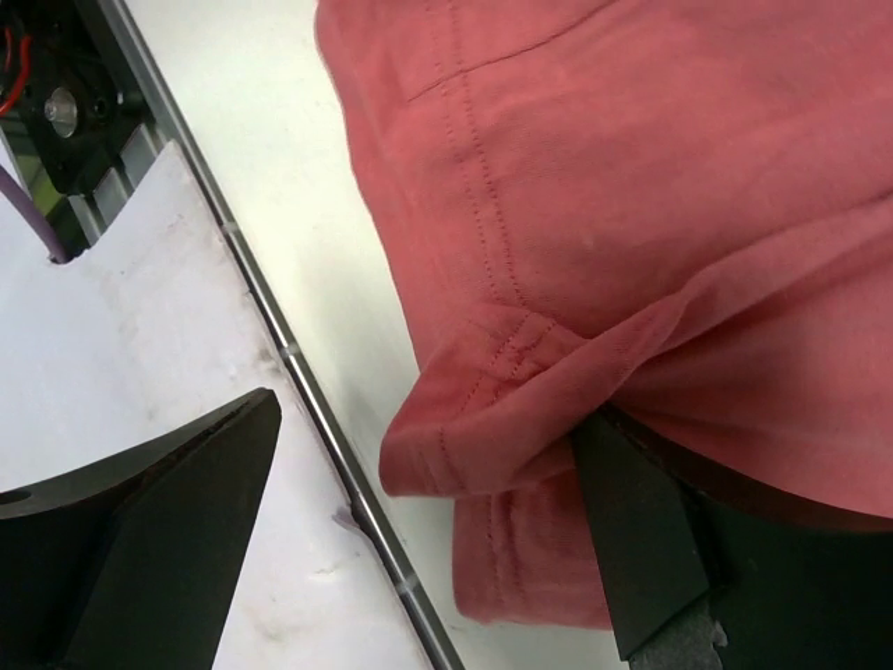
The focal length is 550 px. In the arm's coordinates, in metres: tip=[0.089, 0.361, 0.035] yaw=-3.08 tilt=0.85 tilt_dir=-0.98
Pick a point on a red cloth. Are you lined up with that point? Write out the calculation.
Red cloth: at (628, 198)
Going straight down, the gripper lands at: (423, 404)
Error right in the picture ~ 0.048 m
Error up in the picture ~ 0.054 m
Picture right, in the arm's axes = (cos(yaw), sin(yaw)) = (cos(-3.08), sin(-3.08)) = (-0.998, -0.062)
Picture up, in the arm's axes = (-sin(yaw), cos(yaw)) = (0.062, -0.998)
Move = error right * picture right + error up * picture up = 0.048 * (-0.998, -0.062) + 0.054 * (0.062, -0.998) = (-0.045, -0.057) m
Goal = tip + move = (0.089, 0.361) + (-0.045, -0.057) = (0.044, 0.304) m
Distance to move = sqrt((-0.045)**2 + (-0.057)**2) = 0.073 m
Lined up (within 0.02 m)? 0.073 >= 0.02, so no
